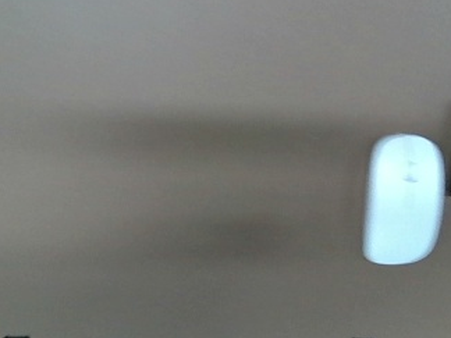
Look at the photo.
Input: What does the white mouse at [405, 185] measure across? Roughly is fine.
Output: The white mouse at [405, 185] has a width of 61 mm.
